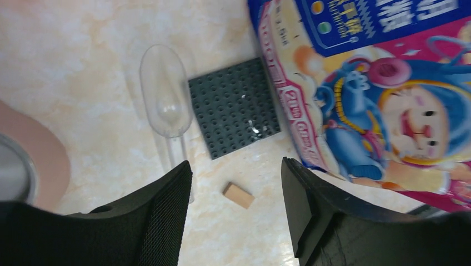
L/R offset to the translucent plastic scoop at (x=164, y=81) from the tips? About 11.0cm to the left, I think.
How far ahead, along the approach direction, is the small tan block at (x=234, y=193) from the gripper fingers? 9.7cm in the pointing direction.
Looking at the image, how far left or right of the fingertips is the small tan block at (x=234, y=193)? From here, 0.8cm to the left.
How far are the fingers' ends from the dark grey studded plate at (x=231, y=96)? Around 23.7cm, I'd say.
distance from camera to the translucent plastic scoop at (x=164, y=81)? I'd say 34.9cm.
